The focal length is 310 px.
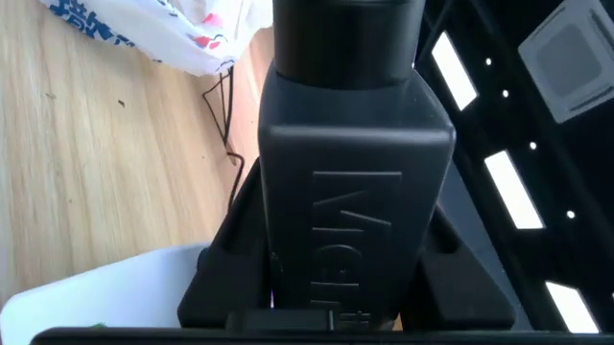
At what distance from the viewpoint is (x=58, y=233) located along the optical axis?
0.134 m

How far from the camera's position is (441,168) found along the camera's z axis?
0.060m

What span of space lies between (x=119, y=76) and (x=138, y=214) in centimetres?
10.9

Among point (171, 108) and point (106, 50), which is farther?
point (171, 108)

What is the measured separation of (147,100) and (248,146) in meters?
0.258

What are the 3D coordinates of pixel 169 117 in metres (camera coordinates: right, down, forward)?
(-0.129, -0.054, 0.301)

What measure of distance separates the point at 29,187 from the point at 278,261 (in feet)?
0.389

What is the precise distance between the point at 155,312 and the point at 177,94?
285 mm

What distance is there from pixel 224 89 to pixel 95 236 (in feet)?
1.383

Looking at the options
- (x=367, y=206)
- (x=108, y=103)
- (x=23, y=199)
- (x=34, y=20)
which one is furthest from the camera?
(x=108, y=103)

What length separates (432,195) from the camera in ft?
0.208

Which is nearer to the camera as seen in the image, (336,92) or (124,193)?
(336,92)

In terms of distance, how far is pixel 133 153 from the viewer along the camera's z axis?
0.707 ft

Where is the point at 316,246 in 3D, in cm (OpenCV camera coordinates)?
(0.2, 1.6, 7.1)

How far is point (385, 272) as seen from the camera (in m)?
0.076

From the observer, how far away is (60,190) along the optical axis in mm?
144

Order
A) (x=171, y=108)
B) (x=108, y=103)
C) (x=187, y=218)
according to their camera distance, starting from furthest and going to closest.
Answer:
(x=171, y=108)
(x=187, y=218)
(x=108, y=103)

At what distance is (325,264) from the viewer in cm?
7.5

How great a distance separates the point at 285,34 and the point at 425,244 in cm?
6.4

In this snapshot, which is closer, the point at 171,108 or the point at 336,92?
the point at 336,92

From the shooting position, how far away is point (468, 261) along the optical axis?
0.080 meters

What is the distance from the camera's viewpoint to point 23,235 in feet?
0.392

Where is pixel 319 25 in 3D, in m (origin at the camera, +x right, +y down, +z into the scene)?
(0.003, -0.028, 0.060)
